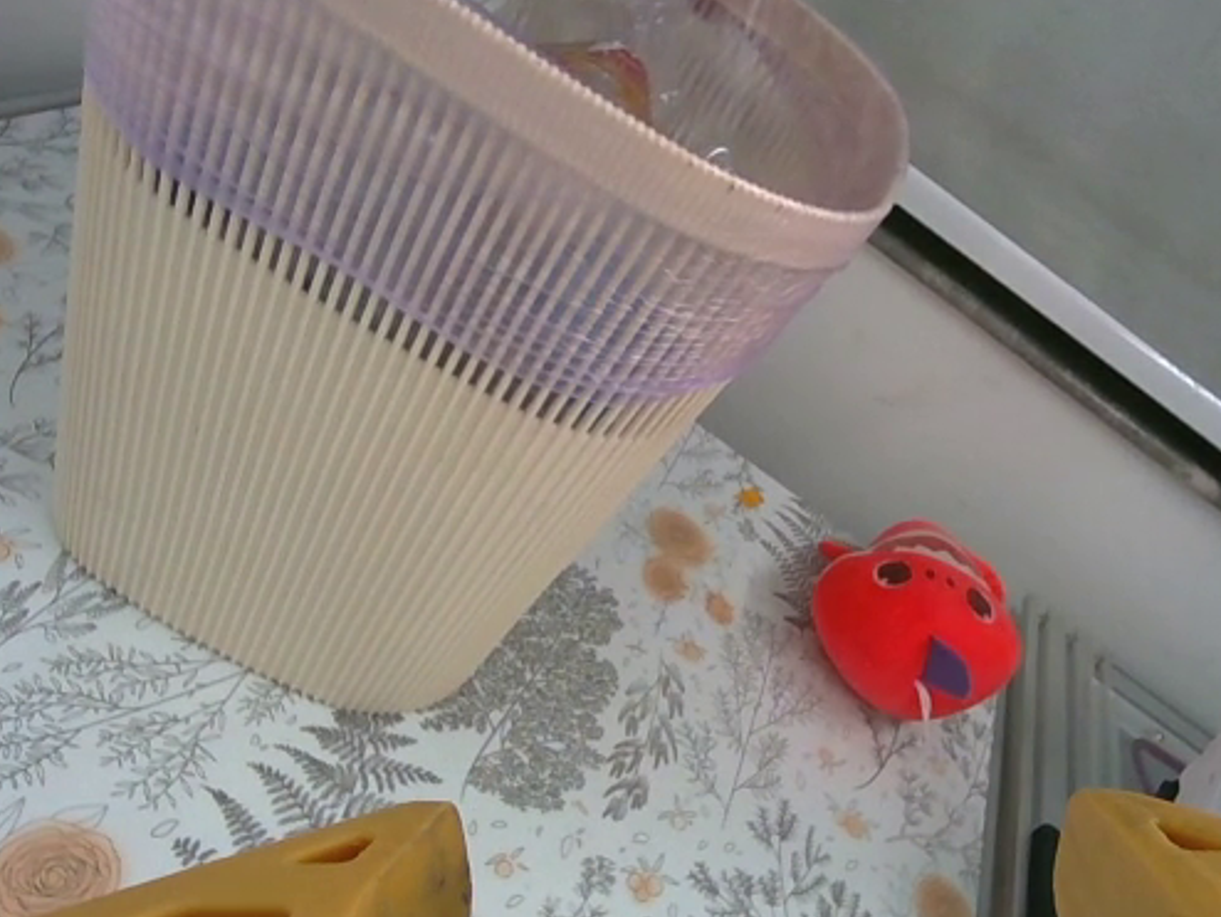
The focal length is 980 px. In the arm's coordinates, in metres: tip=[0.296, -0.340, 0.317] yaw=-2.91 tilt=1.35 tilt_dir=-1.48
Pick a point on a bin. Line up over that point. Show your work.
Bin: at (384, 458)
Spot straight below the gripper: below the picture
Offset right in the picture ≈ -0.047 m
Offset up in the picture ≈ 0.201 m
Picture right, in the arm's axes = (cos(yaw), sin(yaw)) = (cos(-2.91), sin(-2.91)) = (-0.973, -0.230)
Picture up, in the arm's axes = (-sin(yaw), cos(yaw)) = (0.230, -0.973)
Move = offset right * picture right + offset up * picture up = -0.047 * (-0.973, -0.230) + 0.201 * (0.230, -0.973) = (0.092, -0.185) m
New position = tip + move = (0.296, -0.340) + (0.092, -0.185) = (0.388, -0.525) m
Length of the move = sqrt(0.092^2 + (-0.185)^2) = 0.207 m
Lined up already (within 0.02 m)? 0.207 >= 0.02, so no
